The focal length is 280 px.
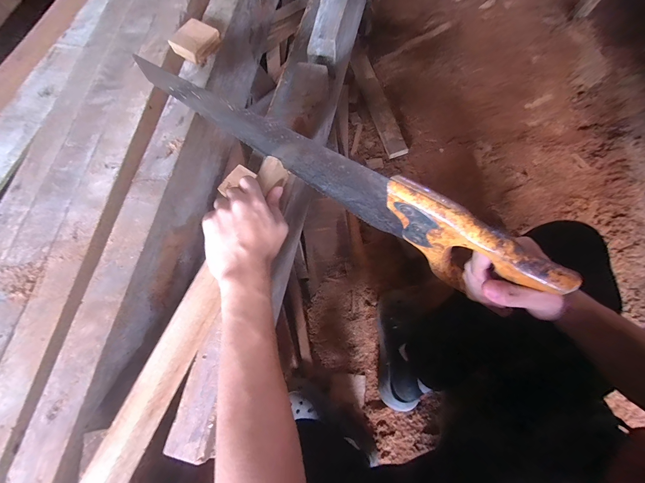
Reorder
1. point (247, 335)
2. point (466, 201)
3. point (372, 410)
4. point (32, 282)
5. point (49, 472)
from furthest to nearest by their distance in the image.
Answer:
point (466, 201), point (372, 410), point (32, 282), point (49, 472), point (247, 335)

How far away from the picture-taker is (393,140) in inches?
32.85

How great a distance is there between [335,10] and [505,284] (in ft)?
1.68

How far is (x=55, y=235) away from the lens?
15.03 inches

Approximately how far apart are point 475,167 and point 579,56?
1.815 feet

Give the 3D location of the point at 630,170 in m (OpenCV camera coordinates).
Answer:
(0.869, -0.201, 0.798)

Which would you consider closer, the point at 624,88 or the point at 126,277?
the point at 126,277

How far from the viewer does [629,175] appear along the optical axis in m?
0.79

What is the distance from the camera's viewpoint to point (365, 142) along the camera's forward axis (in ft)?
2.86

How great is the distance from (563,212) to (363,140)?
0.59 meters

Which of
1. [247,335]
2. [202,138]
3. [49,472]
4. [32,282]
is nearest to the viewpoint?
[247,335]

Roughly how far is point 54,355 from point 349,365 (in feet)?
1.76

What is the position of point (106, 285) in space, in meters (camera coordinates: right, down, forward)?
(-0.271, 0.055, 0.355)

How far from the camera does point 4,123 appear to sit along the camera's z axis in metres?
0.63

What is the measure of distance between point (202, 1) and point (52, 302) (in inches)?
22.63

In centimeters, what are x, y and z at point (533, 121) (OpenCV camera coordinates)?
(64.5, -36.7, 86.6)

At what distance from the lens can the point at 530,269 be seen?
235 mm

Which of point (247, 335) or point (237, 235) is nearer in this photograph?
point (247, 335)

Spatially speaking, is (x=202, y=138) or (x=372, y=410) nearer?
(x=202, y=138)

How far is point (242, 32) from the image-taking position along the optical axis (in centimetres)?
54.7

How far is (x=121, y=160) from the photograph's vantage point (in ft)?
1.36

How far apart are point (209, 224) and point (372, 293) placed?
1.695ft

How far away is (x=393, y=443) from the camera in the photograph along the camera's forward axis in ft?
2.09
